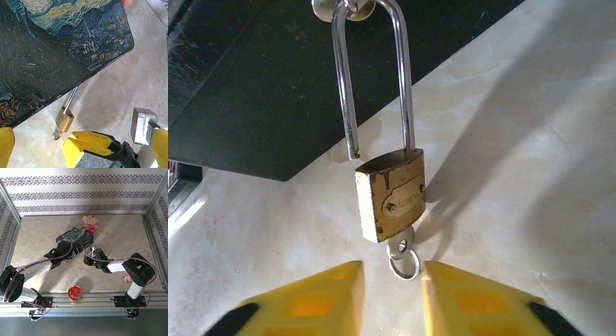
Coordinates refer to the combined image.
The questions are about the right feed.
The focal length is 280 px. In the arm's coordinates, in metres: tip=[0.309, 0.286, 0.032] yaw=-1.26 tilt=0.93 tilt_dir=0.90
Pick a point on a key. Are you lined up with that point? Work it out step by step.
Key: pixel (401, 253)
Going straight down, the gripper lands at: (425, 271)
Error right in the image ≈ -0.009 m
Error up in the image ≈ 0.007 m
Image right, in the arm's axes = (cos(yaw), sin(yaw)) = (cos(-1.26), sin(-1.26)) = (0.306, -0.952)
Image up, in the arm's axes = (-sin(yaw), cos(yaw)) = (0.952, 0.306)
Move = error right × image right + error up × image up = -0.009 × (0.306, -0.952) + 0.007 × (0.952, 0.306) = (0.004, 0.011) m
Target = tip + move = (0.309, 0.286) + (0.004, 0.011) = (0.313, 0.297) m
Length of the move = √(0.004² + 0.011²) = 0.012 m
Lined up (within 0.02 m)? 0.012 < 0.02, so yes
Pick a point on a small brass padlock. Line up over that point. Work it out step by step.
Small brass padlock: pixel (391, 199)
Going straight down, the gripper lands at: (425, 271)
Error right in the image ≈ 0.004 m
Error up in the image ≈ 0.025 m
Image right, in the arm's axes = (cos(yaw), sin(yaw)) = (cos(-1.26), sin(-1.26)) = (0.306, -0.952)
Image up, in the arm's axes = (-sin(yaw), cos(yaw)) = (0.952, 0.306)
Move = error right × image right + error up × image up = 0.004 × (0.306, -0.952) + 0.025 × (0.952, 0.306) = (0.025, 0.004) m
Target = tip + move = (0.309, 0.286) + (0.025, 0.004) = (0.334, 0.290) m
Length of the move = √(0.025² + 0.004²) = 0.025 m
Lined up before the move (within 0.02 m)? 0.025 ≥ 0.02, so no
